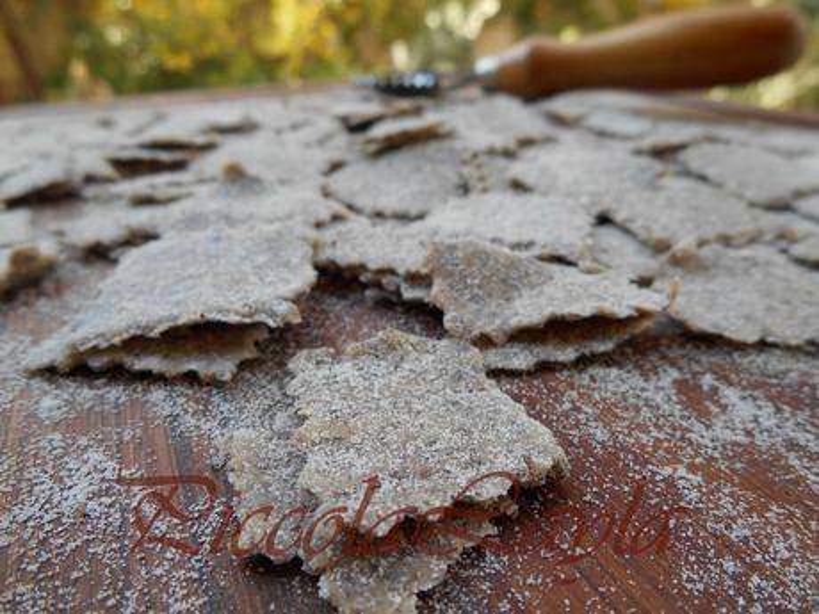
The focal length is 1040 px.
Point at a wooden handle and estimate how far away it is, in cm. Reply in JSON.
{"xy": [659, 54], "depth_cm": 33.2}
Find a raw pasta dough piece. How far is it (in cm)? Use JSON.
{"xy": [189, 298], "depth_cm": 18.6}
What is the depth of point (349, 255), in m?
0.205
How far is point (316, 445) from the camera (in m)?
0.162
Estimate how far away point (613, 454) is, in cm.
16.9
